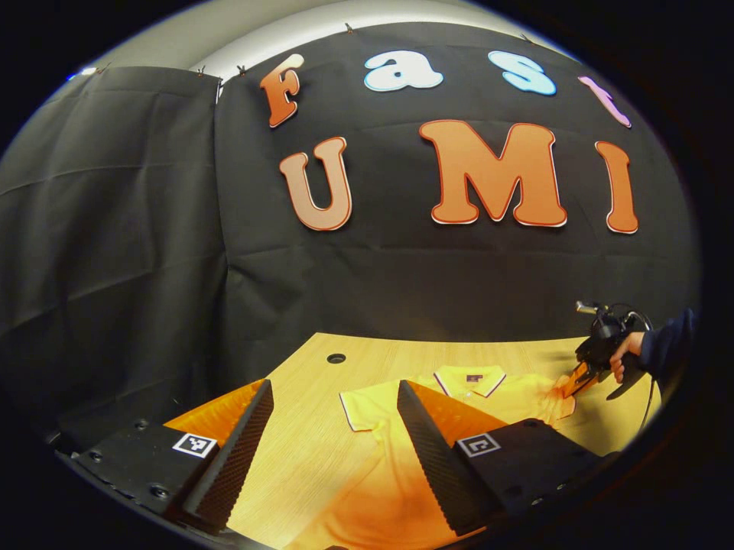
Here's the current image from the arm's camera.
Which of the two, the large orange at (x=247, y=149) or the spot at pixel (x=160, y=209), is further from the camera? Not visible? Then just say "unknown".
unknown
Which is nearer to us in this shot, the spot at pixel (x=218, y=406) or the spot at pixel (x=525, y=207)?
the spot at pixel (x=218, y=406)
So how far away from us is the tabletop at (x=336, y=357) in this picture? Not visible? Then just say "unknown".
about 66.5 cm
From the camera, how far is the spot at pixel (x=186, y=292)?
about 60.8 cm
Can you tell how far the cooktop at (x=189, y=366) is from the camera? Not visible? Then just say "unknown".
unknown
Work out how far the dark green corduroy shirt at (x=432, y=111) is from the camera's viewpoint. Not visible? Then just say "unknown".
unknown
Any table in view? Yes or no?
yes
